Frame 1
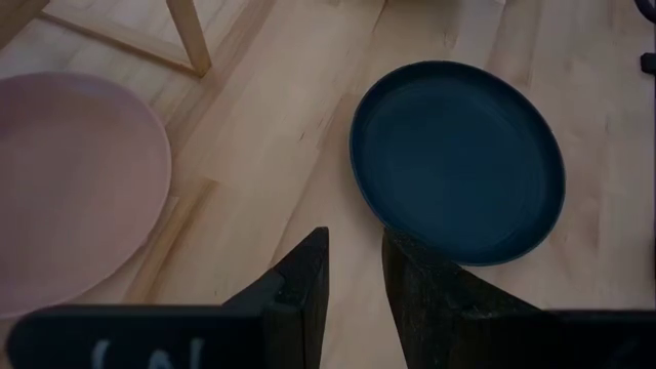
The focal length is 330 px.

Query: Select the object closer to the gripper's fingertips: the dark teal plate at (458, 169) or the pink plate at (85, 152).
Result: dark teal plate
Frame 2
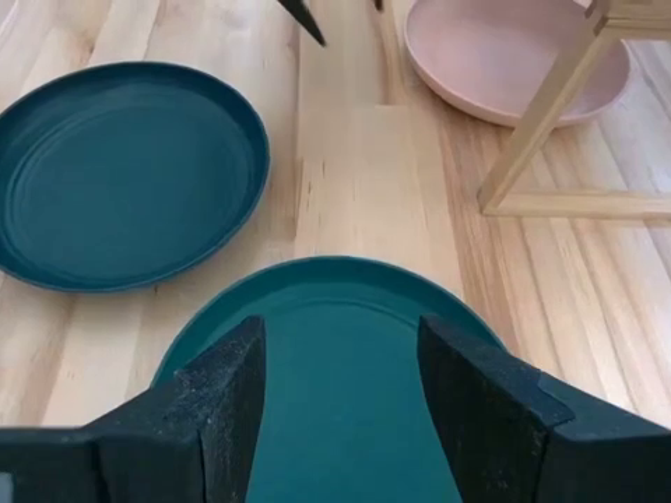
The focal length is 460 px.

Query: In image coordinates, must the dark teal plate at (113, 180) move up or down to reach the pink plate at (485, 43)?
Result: up
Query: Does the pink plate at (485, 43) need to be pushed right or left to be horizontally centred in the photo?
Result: left
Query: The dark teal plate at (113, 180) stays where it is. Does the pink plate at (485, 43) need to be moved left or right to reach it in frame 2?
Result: left
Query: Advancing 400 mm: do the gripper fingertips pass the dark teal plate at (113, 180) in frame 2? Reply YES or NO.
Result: YES
